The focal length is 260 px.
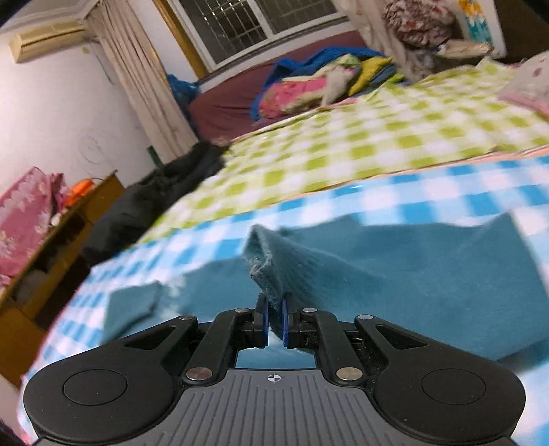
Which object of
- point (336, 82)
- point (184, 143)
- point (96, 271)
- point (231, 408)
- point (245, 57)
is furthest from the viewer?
point (184, 143)

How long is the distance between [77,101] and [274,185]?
84.01 inches

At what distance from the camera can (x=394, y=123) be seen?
1.871 feet

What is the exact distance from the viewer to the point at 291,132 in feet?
2.88

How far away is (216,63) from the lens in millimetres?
1939

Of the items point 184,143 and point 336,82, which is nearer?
point 336,82

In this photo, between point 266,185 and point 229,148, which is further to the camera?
point 229,148

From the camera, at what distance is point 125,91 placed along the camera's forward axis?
177.8 centimetres

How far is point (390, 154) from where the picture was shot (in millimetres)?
469

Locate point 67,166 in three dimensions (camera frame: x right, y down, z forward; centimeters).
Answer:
(-157.6, -53.5, 140.8)

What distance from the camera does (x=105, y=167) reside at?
5.719 ft

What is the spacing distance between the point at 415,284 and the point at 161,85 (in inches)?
93.75

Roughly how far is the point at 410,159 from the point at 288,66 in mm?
1466

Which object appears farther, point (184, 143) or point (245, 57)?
point (184, 143)

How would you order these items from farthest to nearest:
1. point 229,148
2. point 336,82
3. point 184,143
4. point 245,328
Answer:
point 184,143
point 336,82
point 229,148
point 245,328

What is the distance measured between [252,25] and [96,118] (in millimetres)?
1567

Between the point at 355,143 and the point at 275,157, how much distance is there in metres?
0.25

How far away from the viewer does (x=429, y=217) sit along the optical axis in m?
0.31

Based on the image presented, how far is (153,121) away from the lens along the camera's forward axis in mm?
1926

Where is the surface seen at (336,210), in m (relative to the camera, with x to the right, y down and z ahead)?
(0.100, -0.043, 0.411)

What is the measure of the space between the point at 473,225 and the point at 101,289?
2.857 ft

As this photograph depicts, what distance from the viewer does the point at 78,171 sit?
1.50 m

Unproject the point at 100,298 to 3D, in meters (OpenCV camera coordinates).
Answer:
(-0.490, 0.171, 0.579)
